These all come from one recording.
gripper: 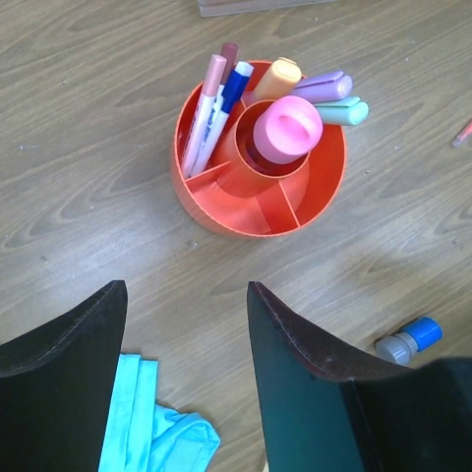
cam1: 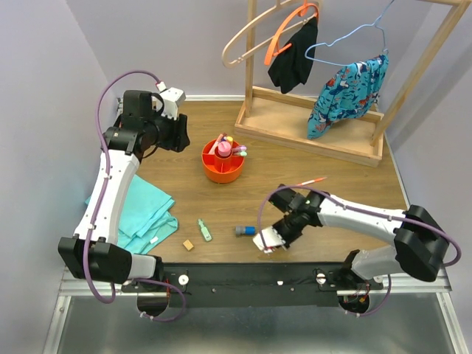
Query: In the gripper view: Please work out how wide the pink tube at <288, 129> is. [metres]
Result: 0.04
